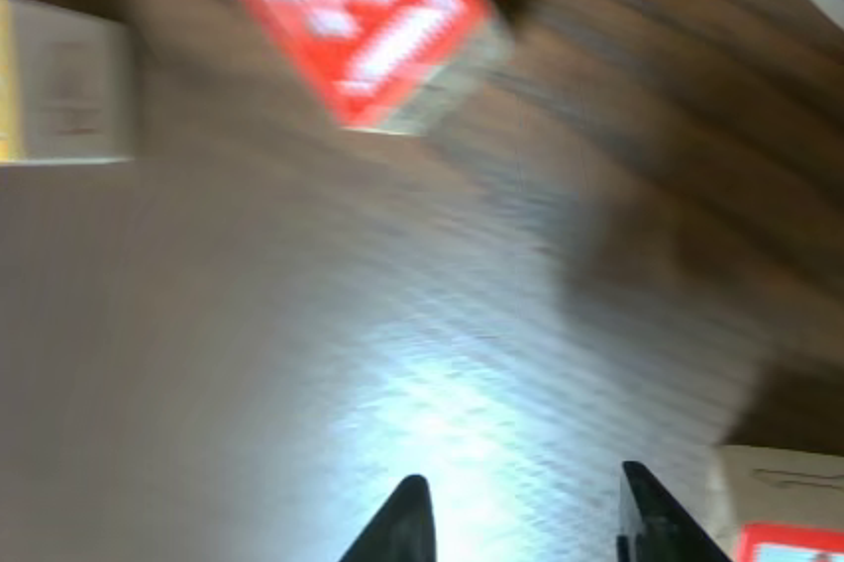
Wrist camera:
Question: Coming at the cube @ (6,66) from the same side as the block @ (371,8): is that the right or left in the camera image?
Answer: right

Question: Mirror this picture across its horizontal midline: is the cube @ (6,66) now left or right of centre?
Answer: left

